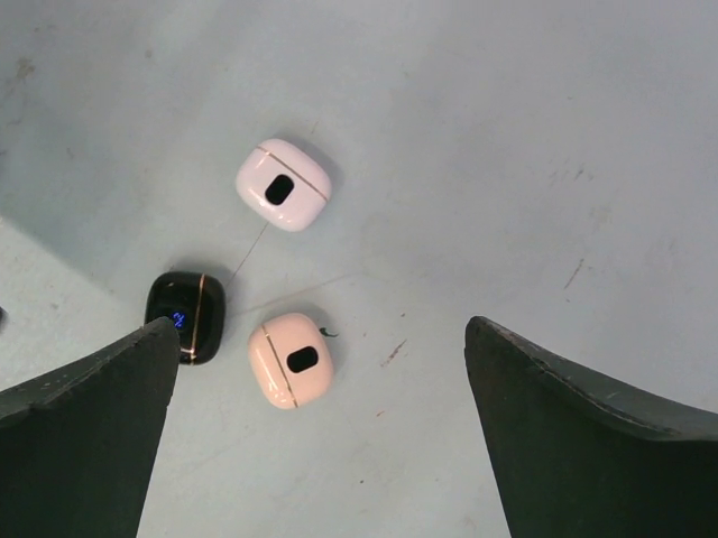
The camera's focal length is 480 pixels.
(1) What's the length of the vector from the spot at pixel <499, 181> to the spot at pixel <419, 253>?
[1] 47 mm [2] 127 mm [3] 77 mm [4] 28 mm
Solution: 3
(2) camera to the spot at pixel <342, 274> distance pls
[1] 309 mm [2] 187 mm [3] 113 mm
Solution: 1
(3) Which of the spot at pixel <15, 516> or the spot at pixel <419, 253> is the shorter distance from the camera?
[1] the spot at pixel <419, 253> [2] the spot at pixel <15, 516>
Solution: 2
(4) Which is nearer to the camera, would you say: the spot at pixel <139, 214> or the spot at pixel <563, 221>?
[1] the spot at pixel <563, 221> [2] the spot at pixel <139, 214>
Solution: 2
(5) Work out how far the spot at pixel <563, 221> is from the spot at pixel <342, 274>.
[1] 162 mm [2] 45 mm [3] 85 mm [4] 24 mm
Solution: 1
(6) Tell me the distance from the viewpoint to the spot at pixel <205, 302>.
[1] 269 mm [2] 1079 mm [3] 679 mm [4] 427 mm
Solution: 1
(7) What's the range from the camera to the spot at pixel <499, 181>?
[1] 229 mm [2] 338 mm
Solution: 2
